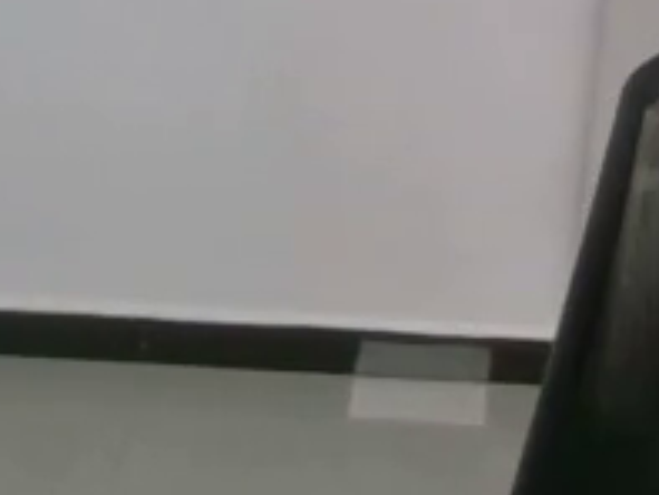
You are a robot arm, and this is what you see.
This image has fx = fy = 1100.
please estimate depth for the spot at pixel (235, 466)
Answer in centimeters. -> 86
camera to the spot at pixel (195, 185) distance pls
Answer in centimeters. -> 75
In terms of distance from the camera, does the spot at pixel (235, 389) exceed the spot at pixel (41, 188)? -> yes
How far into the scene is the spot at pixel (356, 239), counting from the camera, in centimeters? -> 76
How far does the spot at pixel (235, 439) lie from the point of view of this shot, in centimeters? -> 87
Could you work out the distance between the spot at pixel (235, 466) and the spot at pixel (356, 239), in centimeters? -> 20
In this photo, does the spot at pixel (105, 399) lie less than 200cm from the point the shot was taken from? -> yes
